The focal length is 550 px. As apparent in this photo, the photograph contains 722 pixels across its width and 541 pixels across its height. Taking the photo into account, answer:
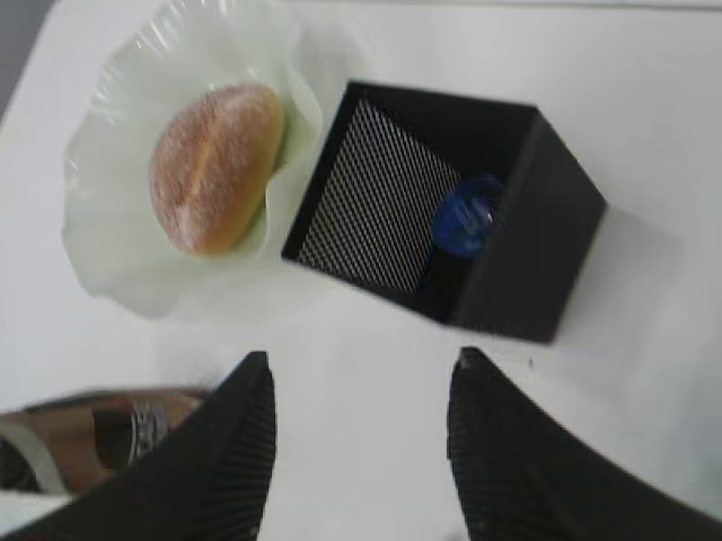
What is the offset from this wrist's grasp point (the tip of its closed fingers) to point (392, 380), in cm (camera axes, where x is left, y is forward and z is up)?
(-1.6, 16.3, -4.2)

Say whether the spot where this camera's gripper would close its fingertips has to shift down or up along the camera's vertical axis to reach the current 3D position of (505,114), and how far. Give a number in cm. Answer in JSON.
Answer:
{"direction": "up", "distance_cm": 6.6}

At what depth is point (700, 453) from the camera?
0.687 ft

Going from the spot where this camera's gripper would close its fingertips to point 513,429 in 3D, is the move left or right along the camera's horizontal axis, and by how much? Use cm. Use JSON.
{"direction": "right", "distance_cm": 2.4}

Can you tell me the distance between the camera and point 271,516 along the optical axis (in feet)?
1.011

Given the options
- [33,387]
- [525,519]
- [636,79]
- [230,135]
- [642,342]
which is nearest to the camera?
[525,519]

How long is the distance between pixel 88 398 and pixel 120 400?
0.015 metres

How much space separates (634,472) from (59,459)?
0.250 m

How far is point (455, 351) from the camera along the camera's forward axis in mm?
269

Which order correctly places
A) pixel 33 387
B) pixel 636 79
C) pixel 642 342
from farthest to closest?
1. pixel 33 387
2. pixel 636 79
3. pixel 642 342

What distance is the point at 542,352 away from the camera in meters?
0.247

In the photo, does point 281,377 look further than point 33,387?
No

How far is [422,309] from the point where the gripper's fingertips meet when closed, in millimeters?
58

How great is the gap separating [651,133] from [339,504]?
0.232m

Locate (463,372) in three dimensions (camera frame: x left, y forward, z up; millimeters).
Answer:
(-19, 104, -23)

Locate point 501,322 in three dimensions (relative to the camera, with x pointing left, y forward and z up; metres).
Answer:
(-0.048, 0.193, -0.026)

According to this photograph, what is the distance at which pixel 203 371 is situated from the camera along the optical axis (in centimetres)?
35.8

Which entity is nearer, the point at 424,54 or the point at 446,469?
the point at 446,469

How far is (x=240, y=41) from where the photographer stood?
1.214ft

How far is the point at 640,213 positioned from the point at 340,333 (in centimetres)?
16.1

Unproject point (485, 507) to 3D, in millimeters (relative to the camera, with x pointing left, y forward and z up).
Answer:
(-20, 93, -43)

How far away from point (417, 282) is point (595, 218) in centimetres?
8.6

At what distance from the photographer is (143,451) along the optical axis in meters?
0.285

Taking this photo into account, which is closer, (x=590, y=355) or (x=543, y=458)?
(x=543, y=458)

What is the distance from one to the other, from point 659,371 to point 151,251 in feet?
1.001

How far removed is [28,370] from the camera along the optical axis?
46.9cm

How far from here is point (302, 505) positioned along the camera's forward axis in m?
0.298
